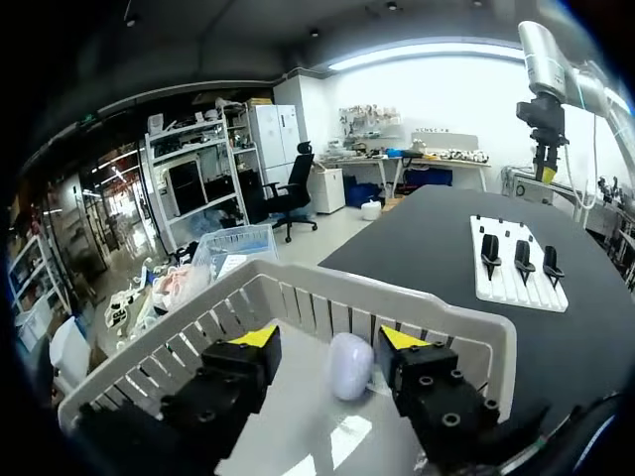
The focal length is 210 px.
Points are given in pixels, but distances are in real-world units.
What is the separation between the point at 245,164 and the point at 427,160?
8.864ft

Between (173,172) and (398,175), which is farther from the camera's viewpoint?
(398,175)

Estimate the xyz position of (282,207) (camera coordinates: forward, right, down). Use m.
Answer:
(2.462, -0.605, -0.508)

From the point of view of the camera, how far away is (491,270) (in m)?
0.224

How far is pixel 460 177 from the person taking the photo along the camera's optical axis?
247.9 centimetres

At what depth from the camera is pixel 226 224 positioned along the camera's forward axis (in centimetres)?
251.0

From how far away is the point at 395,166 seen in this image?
2855mm

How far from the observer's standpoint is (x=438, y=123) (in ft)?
7.960

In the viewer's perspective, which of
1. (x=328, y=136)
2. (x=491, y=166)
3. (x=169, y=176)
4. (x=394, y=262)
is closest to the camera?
(x=394, y=262)

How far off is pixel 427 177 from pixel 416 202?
95.03 inches

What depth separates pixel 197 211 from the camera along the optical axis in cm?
234.9

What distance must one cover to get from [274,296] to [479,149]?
10.848ft

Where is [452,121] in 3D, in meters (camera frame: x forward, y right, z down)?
(2.271, 1.773, -1.883)

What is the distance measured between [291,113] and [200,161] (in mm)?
1712

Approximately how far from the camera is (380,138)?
10.112 ft

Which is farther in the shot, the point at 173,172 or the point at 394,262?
the point at 173,172

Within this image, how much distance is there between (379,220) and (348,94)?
374.1 centimetres

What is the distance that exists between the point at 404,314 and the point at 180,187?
288.4cm

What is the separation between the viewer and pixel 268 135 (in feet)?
9.214

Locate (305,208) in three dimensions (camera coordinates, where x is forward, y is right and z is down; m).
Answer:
(2.855, -0.375, -0.567)

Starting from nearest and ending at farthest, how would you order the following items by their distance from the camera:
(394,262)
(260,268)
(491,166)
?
(260,268), (394,262), (491,166)

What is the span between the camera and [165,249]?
2.425 meters

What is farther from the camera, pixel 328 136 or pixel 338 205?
pixel 328 136
